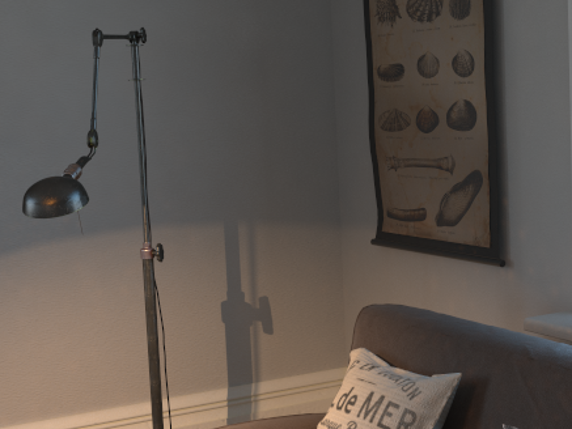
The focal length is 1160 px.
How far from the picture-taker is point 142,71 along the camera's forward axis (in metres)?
4.15

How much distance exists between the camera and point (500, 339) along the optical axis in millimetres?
2754

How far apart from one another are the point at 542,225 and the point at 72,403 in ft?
5.81

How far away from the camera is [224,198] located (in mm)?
4326

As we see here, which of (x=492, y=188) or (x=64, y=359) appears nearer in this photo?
(x=492, y=188)

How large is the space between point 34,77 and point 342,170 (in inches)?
47.6

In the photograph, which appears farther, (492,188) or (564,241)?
(492,188)

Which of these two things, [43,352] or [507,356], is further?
[43,352]

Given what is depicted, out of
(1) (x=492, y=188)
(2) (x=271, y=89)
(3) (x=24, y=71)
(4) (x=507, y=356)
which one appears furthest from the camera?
(2) (x=271, y=89)

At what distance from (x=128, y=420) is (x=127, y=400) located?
0.07m

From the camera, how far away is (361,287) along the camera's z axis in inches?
175

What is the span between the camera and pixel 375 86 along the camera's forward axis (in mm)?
4151

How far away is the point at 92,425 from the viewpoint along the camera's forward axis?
4.14 m

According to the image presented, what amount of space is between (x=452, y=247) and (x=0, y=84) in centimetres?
159

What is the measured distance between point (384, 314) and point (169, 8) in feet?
5.14

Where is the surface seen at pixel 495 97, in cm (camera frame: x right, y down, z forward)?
(65, -37, 358)

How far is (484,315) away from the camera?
3.73m

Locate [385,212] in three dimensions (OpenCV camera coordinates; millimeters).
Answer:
(361, -7, 4191)

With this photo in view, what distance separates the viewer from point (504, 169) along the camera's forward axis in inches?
141

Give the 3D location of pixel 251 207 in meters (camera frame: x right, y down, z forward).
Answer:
(-0.12, -0.03, 4.38)

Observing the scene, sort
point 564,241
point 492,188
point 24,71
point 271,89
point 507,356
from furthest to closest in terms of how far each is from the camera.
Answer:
1. point 271,89
2. point 24,71
3. point 492,188
4. point 564,241
5. point 507,356

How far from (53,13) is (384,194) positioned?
4.26 feet

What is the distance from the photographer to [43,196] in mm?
2667
